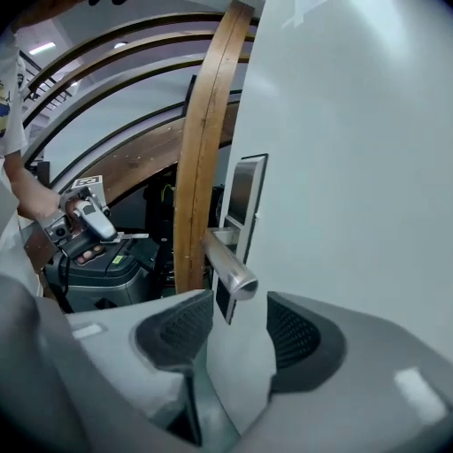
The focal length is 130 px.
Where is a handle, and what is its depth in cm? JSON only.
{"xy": [241, 283], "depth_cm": 10.6}
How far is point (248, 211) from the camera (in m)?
0.174
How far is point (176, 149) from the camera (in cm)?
53.9
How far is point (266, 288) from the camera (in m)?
0.149
